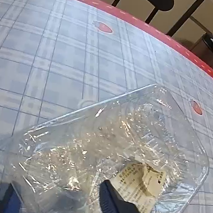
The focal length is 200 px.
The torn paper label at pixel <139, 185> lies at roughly 15.3 cm from the camera.
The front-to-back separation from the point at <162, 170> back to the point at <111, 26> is 10.8 cm.
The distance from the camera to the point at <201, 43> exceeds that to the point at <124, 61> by 87.6 cm.
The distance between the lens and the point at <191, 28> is 130.3 cm.
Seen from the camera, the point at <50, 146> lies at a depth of 14.0 cm.
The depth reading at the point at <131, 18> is 35.7 cm.
